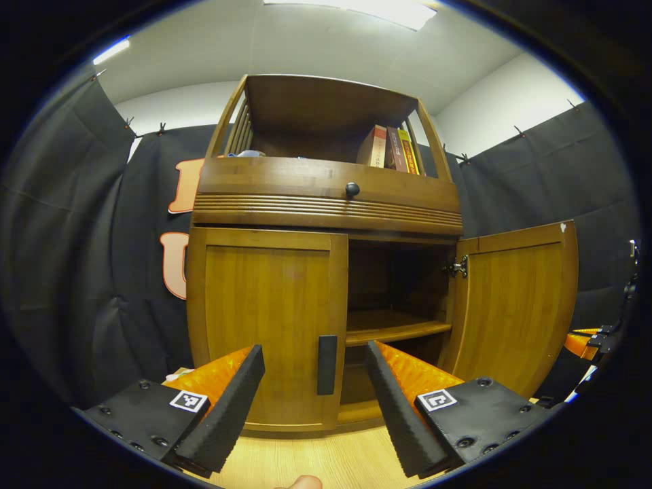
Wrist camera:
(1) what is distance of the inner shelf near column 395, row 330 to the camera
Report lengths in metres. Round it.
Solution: 0.43 metres.
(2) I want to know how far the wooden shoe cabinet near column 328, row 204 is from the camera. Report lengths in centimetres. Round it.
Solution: 39 centimetres.
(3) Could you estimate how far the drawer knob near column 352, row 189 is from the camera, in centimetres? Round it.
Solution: 38 centimetres.
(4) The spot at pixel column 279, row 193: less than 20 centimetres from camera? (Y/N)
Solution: N.
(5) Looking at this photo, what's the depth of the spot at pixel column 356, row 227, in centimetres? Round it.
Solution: 39 centimetres.
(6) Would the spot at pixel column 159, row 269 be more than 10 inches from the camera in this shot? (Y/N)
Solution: Y.
